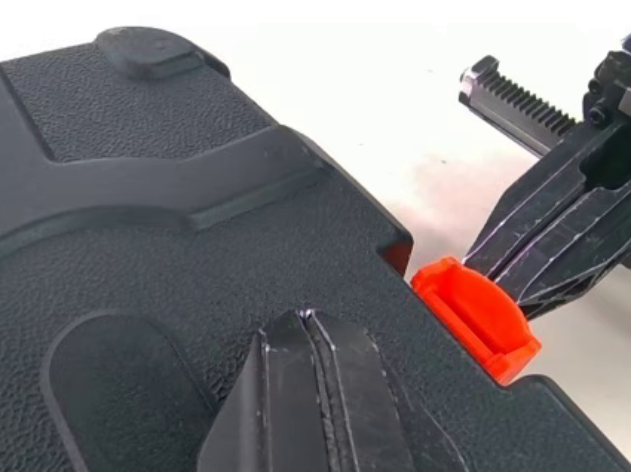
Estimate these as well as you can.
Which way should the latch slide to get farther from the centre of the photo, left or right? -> right
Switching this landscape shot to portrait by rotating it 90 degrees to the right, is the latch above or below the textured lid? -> below
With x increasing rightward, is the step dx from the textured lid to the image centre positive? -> yes
